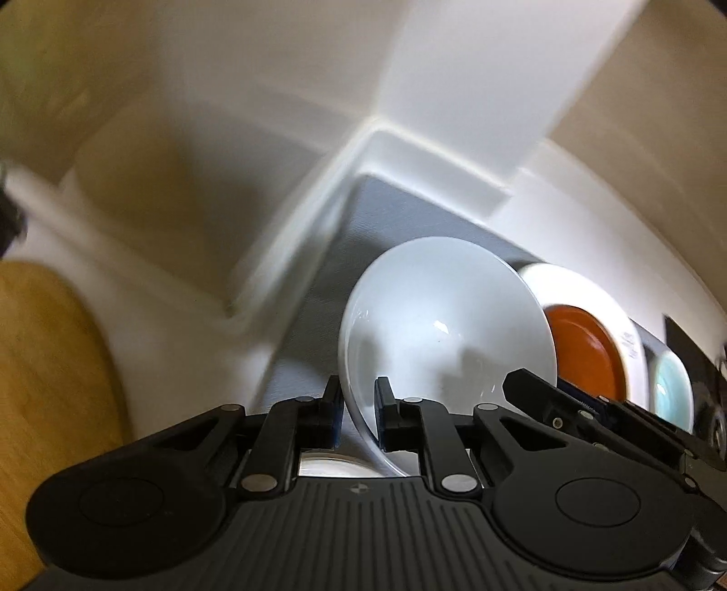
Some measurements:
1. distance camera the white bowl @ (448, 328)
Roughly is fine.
18 cm.
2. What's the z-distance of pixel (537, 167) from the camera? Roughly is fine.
38 cm.
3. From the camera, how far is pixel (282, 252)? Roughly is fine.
21 cm.
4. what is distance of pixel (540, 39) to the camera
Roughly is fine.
16 cm.
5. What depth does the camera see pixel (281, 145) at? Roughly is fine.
14 cm.
